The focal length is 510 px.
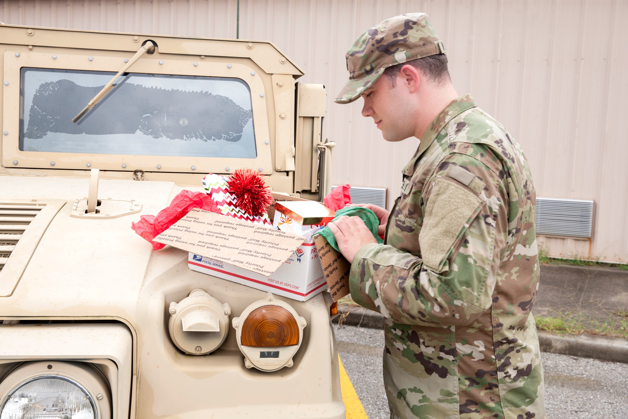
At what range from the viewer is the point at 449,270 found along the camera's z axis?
116cm

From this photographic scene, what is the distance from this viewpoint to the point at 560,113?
589cm

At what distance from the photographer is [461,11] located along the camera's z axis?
19.5ft

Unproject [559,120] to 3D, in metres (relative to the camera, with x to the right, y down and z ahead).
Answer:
(2.84, -1.03, 5.91)

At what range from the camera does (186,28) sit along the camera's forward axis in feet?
21.3

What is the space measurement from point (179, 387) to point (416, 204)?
0.76 meters

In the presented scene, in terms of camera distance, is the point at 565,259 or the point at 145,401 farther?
the point at 565,259

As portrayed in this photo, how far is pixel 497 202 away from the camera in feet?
3.93

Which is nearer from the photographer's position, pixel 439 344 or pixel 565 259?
pixel 439 344

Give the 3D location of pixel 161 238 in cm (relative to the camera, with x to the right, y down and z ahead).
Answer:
(-43, 8, 145)

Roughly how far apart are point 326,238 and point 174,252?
0.50 meters

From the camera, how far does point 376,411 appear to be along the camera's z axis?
2.88 m

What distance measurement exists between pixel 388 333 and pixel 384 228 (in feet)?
1.12

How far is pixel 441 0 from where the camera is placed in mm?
5984

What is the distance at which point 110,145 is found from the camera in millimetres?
2396

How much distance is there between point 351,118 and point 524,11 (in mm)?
2288

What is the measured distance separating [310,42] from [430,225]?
5556 mm

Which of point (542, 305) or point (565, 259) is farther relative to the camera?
point (565, 259)

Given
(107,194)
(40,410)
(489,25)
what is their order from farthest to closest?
(489,25) > (107,194) > (40,410)

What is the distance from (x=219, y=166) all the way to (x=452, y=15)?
4577mm

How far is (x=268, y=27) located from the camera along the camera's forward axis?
21.1ft

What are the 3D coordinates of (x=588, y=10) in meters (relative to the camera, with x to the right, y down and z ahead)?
(3.05, -2.21, 5.69)

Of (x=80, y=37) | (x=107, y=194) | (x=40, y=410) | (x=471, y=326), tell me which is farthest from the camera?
(x=80, y=37)
